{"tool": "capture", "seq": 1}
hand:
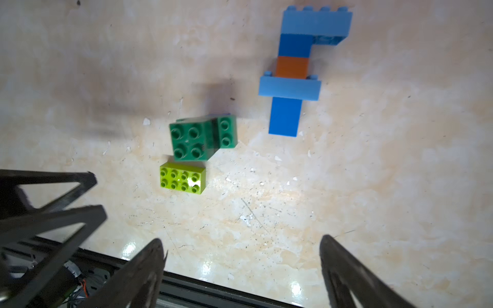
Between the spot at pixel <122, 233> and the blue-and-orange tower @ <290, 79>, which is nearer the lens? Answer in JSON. {"estimate": "blue-and-orange tower @ <290, 79>"}
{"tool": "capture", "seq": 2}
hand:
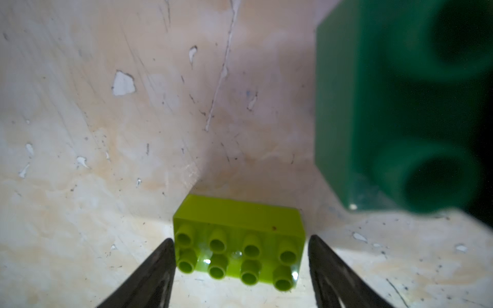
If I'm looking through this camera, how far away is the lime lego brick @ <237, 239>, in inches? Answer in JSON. {"estimate_in": 3.2}
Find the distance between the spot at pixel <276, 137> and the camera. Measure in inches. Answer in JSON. {"estimate_in": 3.4}
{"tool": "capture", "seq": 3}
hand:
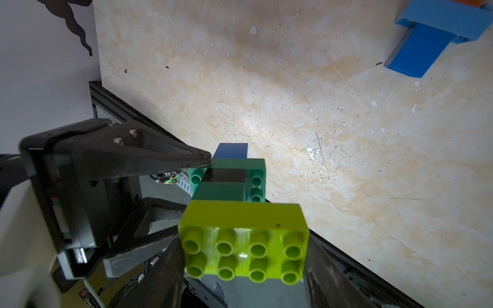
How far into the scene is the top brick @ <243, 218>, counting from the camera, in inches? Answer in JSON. {"estimate_in": 3.4}
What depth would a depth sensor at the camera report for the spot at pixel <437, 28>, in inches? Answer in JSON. {"estimate_in": 6.4}
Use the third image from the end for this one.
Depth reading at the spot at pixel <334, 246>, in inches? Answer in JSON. {"estimate_in": 3.3}
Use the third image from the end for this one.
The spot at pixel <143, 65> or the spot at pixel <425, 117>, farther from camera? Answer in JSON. {"estimate": "spot at pixel <143, 65>"}
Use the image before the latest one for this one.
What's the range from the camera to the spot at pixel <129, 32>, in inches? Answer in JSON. {"estimate_in": 3.2}
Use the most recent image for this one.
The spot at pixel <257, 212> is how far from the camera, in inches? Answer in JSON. {"estimate_in": 3.5}
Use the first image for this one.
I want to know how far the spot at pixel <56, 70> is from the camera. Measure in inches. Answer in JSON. {"estimate_in": 10.5}
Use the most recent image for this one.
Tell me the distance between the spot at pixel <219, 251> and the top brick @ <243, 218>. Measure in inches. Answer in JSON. {"estimate_in": 0.7}
